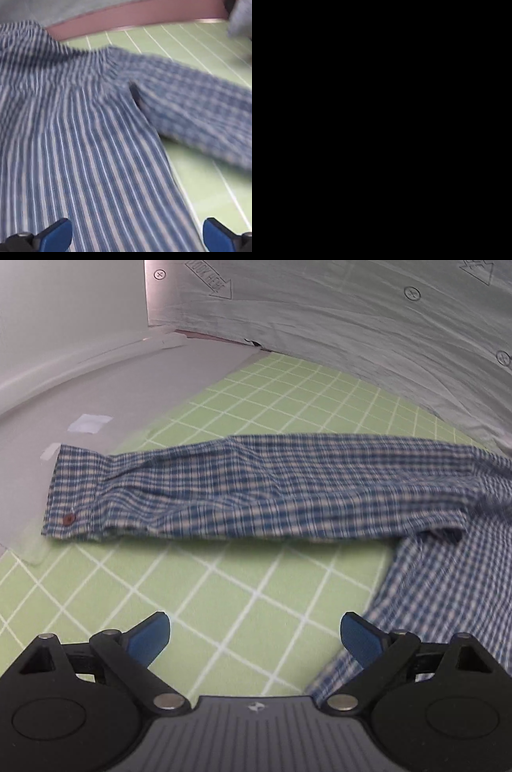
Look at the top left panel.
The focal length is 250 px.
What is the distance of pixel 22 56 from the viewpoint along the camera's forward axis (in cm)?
36.0

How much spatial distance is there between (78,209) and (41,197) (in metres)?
0.039

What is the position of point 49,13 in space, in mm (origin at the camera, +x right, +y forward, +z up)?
(-155, 463, 232)

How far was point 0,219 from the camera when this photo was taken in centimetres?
18.8

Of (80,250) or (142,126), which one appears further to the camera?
(142,126)

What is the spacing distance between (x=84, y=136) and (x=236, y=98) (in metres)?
0.170

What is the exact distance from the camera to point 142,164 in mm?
225

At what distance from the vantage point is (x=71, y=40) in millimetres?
479

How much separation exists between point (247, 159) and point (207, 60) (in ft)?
0.716

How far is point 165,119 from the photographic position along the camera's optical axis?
24.4cm

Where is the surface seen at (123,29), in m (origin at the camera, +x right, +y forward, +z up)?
(-0.007, 0.497, 0.199)

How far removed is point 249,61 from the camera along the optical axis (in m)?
0.373

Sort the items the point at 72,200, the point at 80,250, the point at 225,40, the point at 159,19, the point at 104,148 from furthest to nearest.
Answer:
the point at 159,19, the point at 225,40, the point at 104,148, the point at 72,200, the point at 80,250

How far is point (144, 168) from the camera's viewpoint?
22.2 centimetres

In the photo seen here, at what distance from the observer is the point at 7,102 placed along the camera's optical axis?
29.1 cm

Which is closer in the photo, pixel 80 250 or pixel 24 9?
pixel 80 250

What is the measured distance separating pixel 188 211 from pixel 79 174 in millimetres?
102

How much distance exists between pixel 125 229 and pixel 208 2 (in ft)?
1.702

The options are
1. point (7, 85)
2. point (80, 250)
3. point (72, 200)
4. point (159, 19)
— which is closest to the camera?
point (80, 250)

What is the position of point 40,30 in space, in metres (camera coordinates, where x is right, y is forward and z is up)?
(-0.147, 0.402, 0.169)

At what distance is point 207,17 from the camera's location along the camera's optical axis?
51.9cm

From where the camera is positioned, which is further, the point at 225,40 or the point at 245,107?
the point at 225,40

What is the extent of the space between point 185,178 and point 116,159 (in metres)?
0.065
